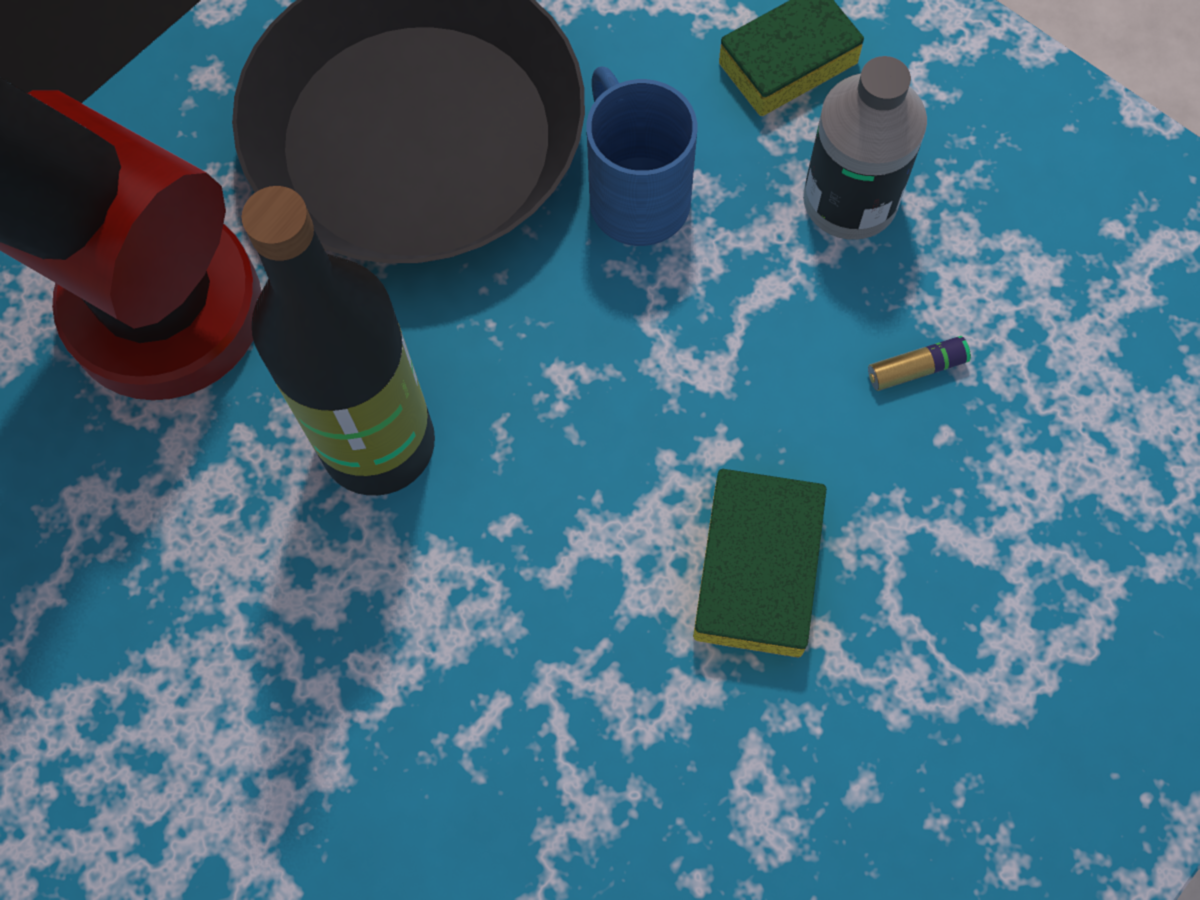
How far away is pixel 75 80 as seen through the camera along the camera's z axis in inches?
51.29

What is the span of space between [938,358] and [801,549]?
165mm

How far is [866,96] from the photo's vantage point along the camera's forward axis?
882 mm

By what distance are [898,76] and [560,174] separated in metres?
0.230

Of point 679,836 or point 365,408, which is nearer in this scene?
point 365,408

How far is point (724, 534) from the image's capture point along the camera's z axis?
0.902 meters

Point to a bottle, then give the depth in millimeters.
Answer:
[336,352], 757 millimeters

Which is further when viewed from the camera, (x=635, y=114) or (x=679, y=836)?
(x=635, y=114)

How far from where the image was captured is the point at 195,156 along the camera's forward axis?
1034mm

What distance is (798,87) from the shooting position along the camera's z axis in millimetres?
1029

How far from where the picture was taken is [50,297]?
997 millimetres

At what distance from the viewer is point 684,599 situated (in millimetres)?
919

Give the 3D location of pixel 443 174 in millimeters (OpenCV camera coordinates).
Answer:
(-109, -192, 1021)

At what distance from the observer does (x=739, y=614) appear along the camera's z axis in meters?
0.884

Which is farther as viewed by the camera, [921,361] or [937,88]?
[937,88]

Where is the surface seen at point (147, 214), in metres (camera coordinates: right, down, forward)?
(-0.250, -0.130, 0.809)

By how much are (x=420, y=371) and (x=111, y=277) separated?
0.228 m

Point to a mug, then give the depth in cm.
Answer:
(639, 142), 100.5 cm

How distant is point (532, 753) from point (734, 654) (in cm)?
13.8
